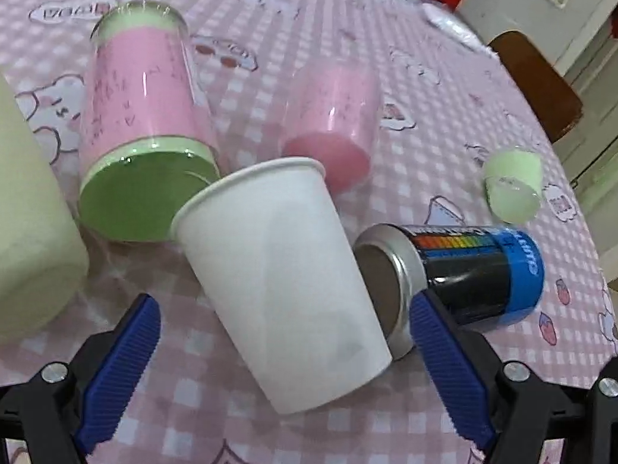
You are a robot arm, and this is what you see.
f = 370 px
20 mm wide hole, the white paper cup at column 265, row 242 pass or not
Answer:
No
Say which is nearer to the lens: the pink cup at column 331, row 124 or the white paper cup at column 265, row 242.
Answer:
The white paper cup
